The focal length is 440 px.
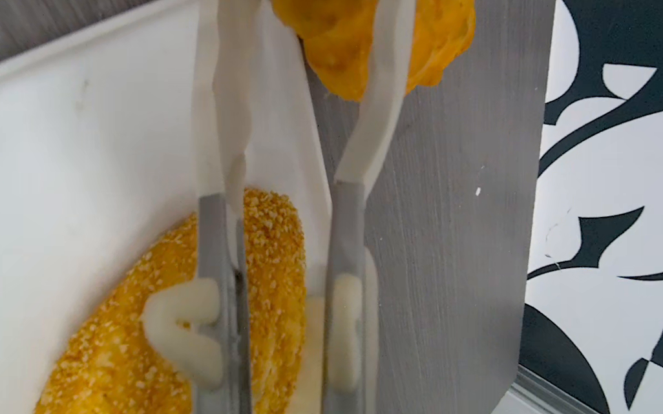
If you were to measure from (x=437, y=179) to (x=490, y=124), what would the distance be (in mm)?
71

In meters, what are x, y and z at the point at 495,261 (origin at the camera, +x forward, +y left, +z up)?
(0.457, -0.160, -0.051)

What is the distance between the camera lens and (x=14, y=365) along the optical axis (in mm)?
145

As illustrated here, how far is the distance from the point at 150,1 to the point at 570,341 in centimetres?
65.0

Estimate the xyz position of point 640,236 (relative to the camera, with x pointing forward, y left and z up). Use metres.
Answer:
(0.471, -0.305, -0.026)

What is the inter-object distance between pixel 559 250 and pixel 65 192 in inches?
21.32

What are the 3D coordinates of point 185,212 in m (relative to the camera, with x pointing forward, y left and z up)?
(0.175, 0.062, -0.002)

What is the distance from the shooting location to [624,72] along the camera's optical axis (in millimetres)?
393

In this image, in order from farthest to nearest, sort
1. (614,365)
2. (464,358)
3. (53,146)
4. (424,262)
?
(614,365), (464,358), (424,262), (53,146)

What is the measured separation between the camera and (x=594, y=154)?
452 millimetres

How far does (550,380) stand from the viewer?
685mm

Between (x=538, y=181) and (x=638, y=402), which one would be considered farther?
(x=638, y=402)

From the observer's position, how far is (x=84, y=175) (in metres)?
0.141

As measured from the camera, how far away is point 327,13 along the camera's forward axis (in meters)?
0.132

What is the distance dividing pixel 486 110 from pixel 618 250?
26.7 centimetres

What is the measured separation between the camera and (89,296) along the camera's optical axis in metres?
0.157

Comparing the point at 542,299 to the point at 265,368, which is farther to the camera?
the point at 542,299

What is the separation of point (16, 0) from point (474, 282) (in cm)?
41.4

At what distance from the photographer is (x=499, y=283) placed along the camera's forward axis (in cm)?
49.0

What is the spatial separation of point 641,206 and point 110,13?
49.0cm

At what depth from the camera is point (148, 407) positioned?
13.1 centimetres

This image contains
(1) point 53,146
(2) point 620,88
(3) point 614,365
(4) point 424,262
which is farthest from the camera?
(3) point 614,365

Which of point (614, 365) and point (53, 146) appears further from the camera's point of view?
point (614, 365)
